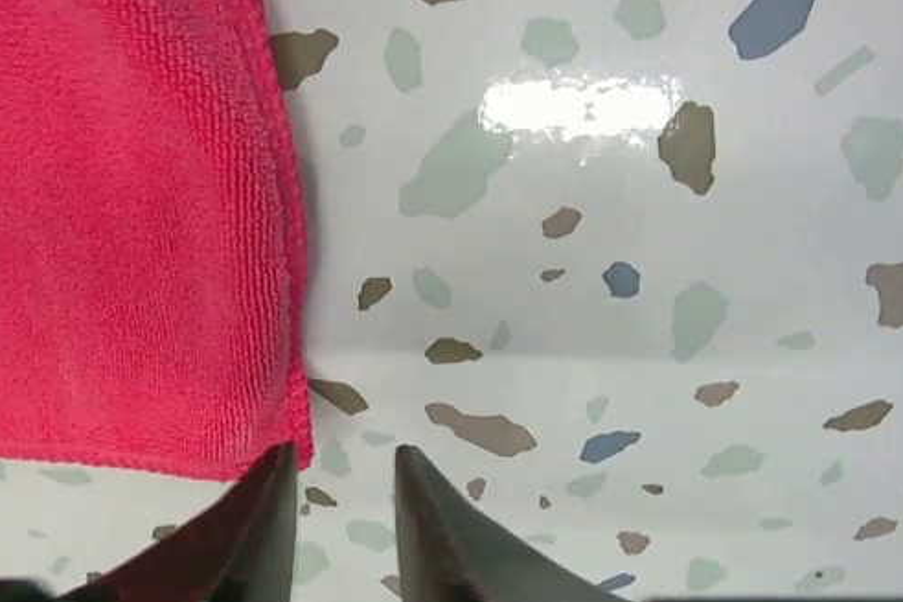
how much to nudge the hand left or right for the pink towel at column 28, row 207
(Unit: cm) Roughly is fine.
7 centimetres to the left

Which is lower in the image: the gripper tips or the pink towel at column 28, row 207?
the gripper tips

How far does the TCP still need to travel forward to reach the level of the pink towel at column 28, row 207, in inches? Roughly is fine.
2 inches

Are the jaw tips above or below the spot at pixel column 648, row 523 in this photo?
above

